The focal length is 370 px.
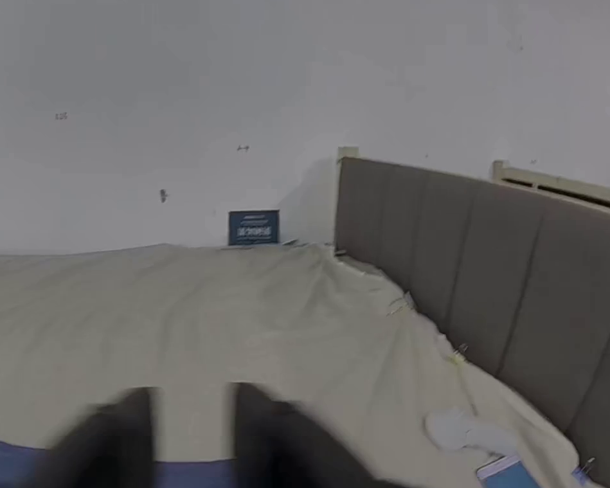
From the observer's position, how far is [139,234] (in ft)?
3.741

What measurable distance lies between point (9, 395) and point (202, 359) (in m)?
0.318

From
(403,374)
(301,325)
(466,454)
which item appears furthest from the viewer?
(301,325)

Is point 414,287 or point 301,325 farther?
point 414,287

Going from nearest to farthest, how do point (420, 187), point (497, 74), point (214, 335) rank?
point (214, 335)
point (420, 187)
point (497, 74)

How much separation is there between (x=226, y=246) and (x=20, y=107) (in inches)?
34.38

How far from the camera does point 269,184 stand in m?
1.243

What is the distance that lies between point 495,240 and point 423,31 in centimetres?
110.2

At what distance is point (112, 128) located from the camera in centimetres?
101.6

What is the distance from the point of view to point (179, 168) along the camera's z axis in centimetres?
112.6

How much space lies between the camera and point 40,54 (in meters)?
0.857

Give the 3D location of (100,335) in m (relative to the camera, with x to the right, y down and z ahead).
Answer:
(-0.368, 0.175, 0.586)

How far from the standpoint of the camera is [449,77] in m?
1.370

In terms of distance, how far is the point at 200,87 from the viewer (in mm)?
1079

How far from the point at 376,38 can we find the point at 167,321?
3.942 ft

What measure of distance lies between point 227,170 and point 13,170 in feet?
2.457

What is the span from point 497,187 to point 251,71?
874mm

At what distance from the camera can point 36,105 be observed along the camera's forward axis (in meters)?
0.903

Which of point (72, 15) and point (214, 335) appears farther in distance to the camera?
point (72, 15)

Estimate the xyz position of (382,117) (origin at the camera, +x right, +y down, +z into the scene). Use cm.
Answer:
(30.7, -46.0, 131.4)

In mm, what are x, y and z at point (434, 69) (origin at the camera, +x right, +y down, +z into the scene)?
(556, -676, 1337)

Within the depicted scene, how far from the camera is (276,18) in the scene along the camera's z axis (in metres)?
1.095

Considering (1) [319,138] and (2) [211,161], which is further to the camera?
(1) [319,138]
